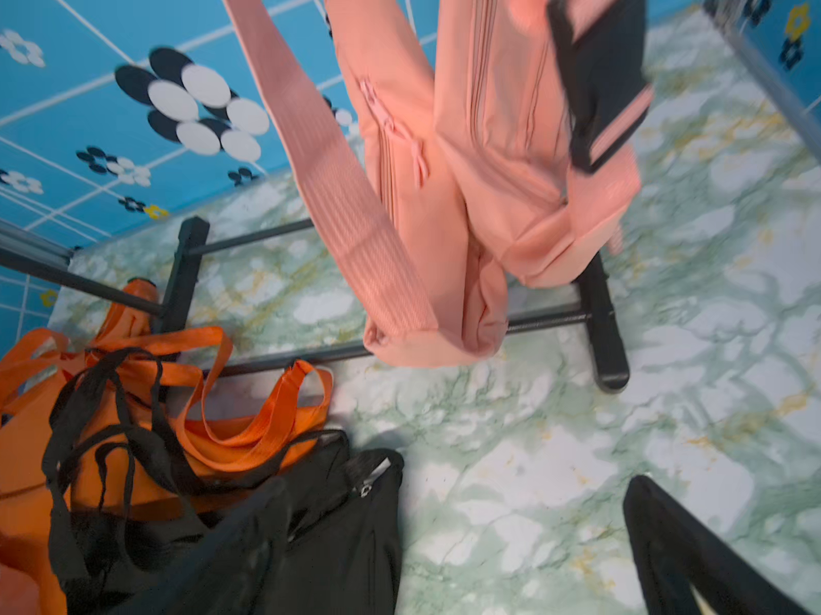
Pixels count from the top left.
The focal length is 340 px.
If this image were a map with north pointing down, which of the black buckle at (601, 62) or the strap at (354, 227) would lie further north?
the strap
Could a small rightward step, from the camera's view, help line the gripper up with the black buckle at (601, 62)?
yes
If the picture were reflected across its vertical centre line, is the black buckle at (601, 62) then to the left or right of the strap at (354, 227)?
left
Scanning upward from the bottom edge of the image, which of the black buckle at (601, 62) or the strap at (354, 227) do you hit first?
the strap
